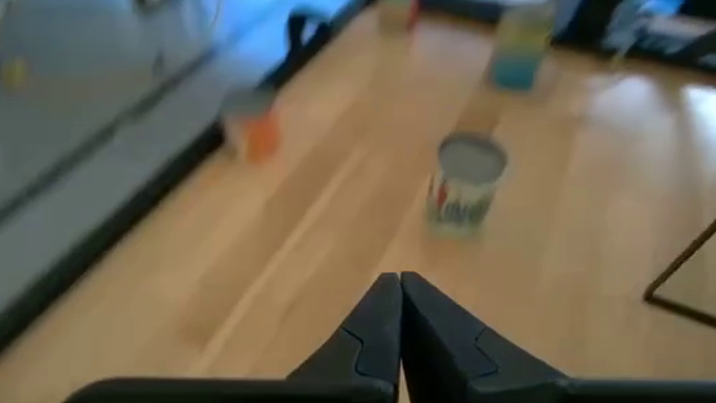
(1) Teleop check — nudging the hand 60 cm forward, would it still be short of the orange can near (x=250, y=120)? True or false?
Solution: false
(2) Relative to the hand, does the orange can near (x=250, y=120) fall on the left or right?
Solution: The orange can near (x=250, y=120)? left.
